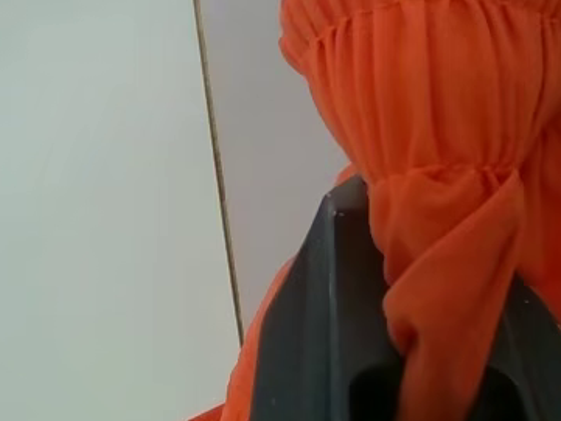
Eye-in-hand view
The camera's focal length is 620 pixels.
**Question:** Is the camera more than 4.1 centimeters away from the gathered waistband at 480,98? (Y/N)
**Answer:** Y

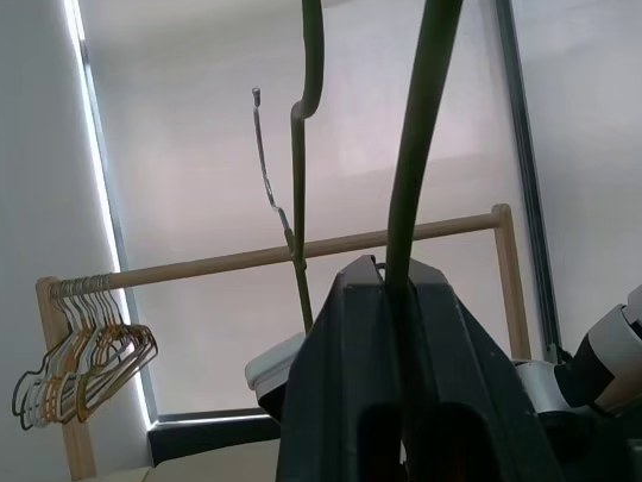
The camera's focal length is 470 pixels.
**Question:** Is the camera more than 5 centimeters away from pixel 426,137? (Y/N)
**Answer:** Y

